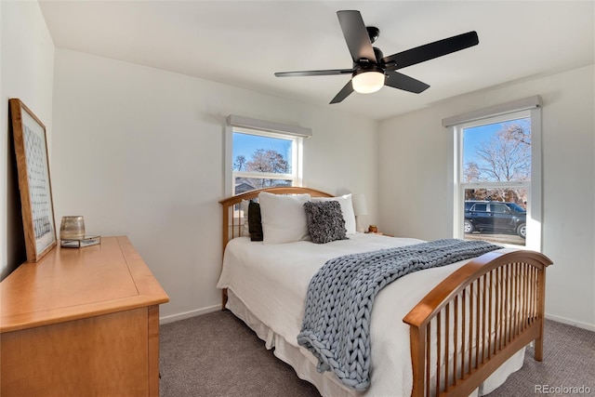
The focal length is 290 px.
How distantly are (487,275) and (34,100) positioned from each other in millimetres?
2791

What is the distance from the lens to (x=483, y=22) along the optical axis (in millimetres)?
1890

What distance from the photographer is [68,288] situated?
989 mm

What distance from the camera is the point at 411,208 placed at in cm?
389

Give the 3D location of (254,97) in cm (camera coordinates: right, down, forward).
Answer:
(-48, -111, 314)

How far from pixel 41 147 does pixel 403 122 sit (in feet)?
12.7

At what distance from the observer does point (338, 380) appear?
1.31 metres

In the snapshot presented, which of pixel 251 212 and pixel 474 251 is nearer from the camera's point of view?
pixel 474 251

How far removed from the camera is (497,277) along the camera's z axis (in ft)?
5.26

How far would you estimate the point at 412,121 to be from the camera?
3879mm

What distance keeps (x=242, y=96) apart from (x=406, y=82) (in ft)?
5.58

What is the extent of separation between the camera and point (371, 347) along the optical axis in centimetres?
123

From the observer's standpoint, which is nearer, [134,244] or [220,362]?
[220,362]

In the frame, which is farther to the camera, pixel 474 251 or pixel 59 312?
pixel 474 251

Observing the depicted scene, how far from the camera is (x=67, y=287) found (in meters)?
1.00

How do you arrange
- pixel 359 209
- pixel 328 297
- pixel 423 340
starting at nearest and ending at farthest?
pixel 423 340 → pixel 328 297 → pixel 359 209

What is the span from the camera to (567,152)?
2.62m

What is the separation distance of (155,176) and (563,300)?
154 inches

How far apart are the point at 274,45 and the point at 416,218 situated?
2.81m

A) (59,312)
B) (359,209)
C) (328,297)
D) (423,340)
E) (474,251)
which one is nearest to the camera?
(59,312)

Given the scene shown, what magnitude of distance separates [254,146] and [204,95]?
732mm

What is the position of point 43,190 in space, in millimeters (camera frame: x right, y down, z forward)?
(-1442, -47, 1621)

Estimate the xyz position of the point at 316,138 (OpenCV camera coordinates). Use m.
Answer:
(0.24, -0.77, 3.64)
